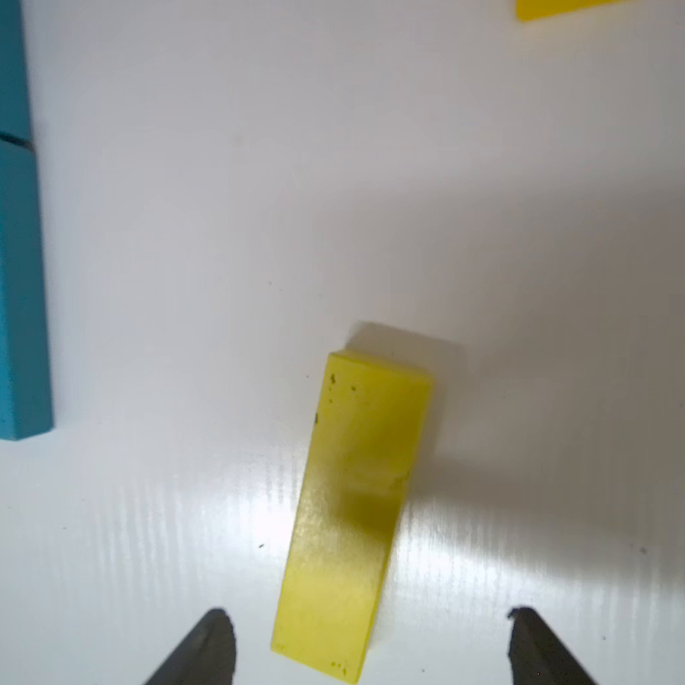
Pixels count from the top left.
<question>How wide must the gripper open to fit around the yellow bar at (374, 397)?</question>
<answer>2.8 cm</answer>
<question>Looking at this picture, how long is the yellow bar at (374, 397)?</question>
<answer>8.9 cm</answer>
